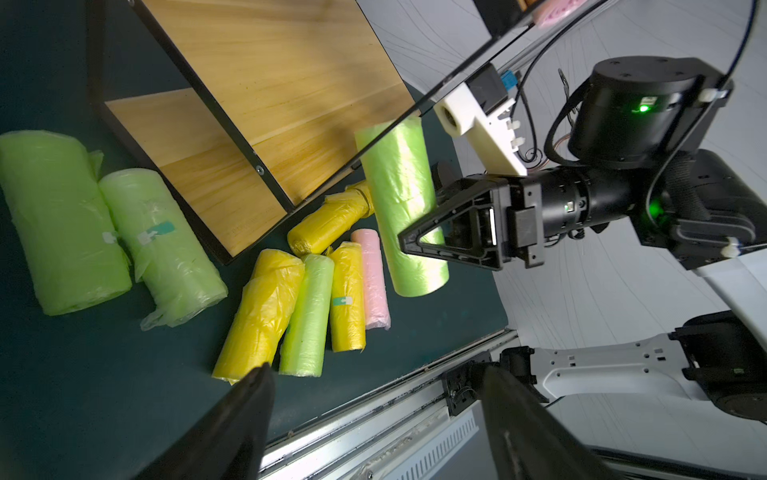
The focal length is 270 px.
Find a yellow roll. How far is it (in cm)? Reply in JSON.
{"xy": [270, 292], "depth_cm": 29.5}
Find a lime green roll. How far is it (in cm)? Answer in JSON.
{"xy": [395, 164], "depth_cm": 19.3}
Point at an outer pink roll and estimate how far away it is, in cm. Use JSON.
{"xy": [366, 237], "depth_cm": 44.1}
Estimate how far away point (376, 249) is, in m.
0.445
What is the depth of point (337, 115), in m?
0.272
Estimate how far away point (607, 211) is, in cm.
21.0
